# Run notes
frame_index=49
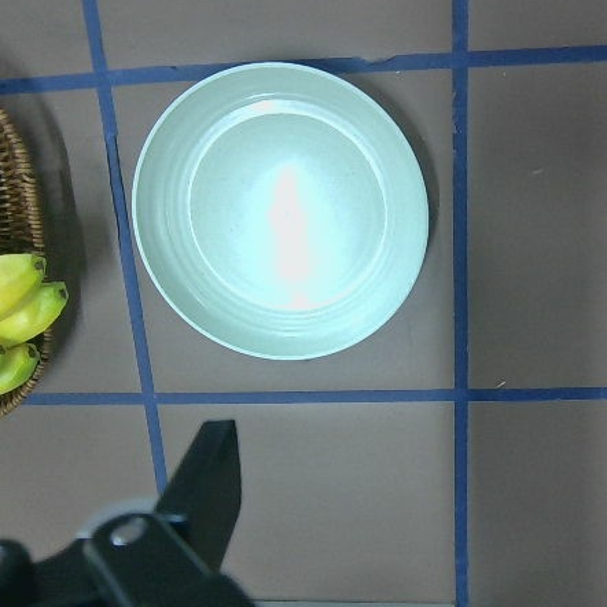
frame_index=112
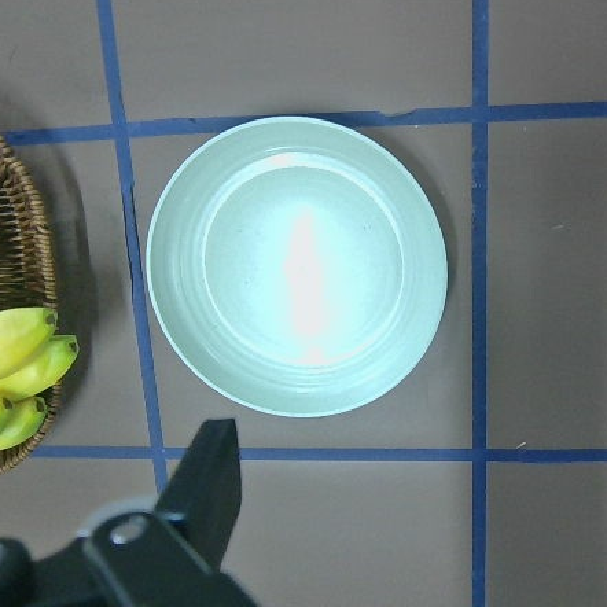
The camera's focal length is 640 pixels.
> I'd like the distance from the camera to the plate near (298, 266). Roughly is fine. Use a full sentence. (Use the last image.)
The camera is separated from the plate near (298, 266) by 43 cm.
